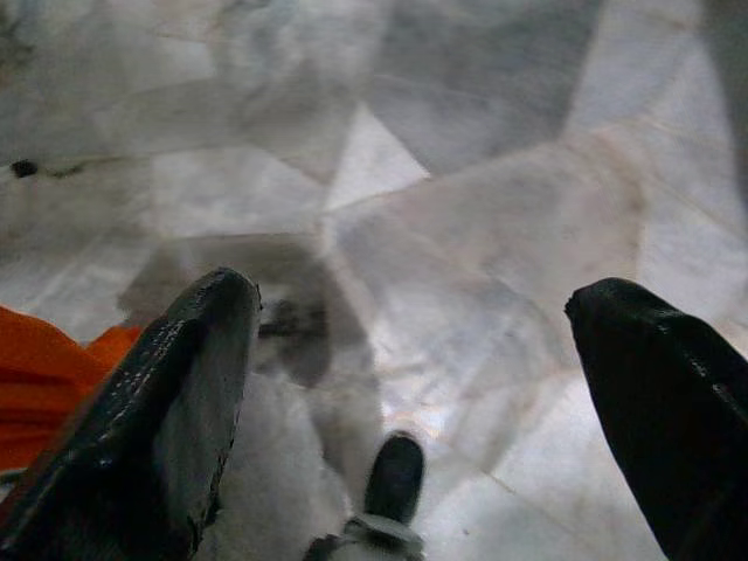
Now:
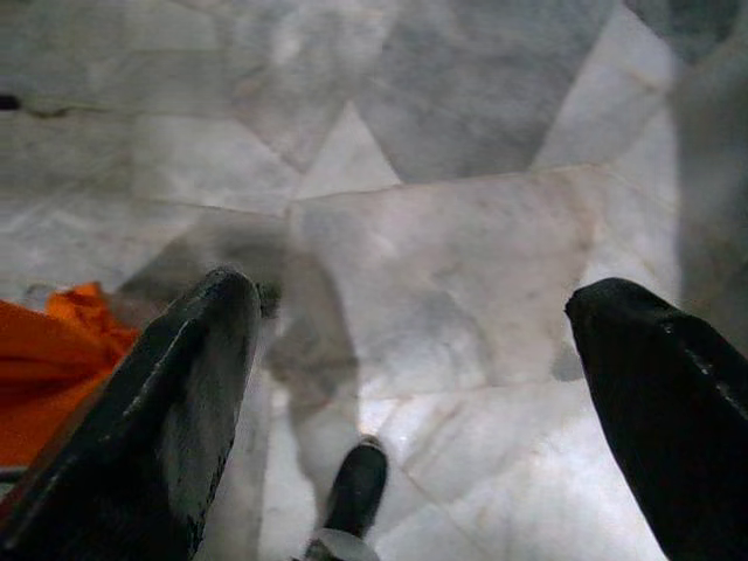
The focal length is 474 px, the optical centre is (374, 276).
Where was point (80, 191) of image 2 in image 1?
[108, 242]
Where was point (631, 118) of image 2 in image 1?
[662, 62]
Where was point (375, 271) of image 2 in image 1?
[420, 271]
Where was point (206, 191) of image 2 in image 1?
[232, 219]
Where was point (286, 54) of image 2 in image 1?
[288, 67]
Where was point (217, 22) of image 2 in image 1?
[213, 48]
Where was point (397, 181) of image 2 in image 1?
[426, 174]
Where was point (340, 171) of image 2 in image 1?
[365, 174]
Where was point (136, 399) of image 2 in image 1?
on the gripper
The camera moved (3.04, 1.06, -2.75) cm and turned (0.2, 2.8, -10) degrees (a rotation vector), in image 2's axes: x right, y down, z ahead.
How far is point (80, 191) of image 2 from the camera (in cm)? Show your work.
Match in image 1: (108, 242)
Lens distortion: small
Corrected for the turn = (108, 242) rotated by (-0.2, -2.8, 10) degrees = (87, 194)
Parallax in x = 87 − 80 = 7 px, too small to triangulate
Depth ≈ 82.5 cm
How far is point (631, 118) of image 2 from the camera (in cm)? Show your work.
Match in image 1: (662, 62)
Lens distortion: small
Corrected for the turn = (662, 62) rotated by (-0.2, -2.8, 10) degrees = (662, 120)
Parallax in x = 662 − 631 = 31 px
Pixels from centre = 662 − 374 = 288 px
Depth = (focal length × move right − pixels from centre × move ahead) / parallax = (474 × 3.04 − 288 × (-2.75)) / 31 = (1440.96 − (-792)) / 31 = 2232.96 / 31 = 72.0 cm
